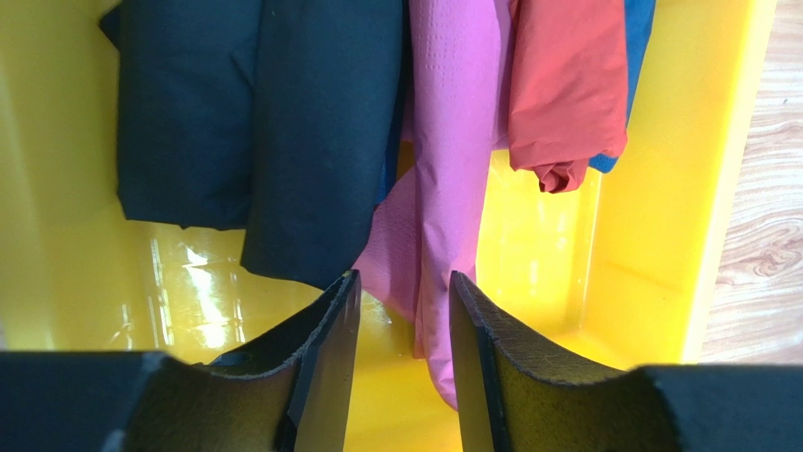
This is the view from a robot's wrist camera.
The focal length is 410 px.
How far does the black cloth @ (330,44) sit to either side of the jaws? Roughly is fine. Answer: My estimate is 25 millimeters left.
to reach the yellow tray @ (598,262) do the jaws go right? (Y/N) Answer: Y.
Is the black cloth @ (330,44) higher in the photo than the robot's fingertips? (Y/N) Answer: Y.
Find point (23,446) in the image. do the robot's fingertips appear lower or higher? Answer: The robot's fingertips are higher in the image.
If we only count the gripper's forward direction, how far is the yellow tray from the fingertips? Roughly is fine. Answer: 49 millimeters or so.
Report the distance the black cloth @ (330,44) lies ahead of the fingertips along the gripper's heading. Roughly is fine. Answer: Looks like 49 millimeters.
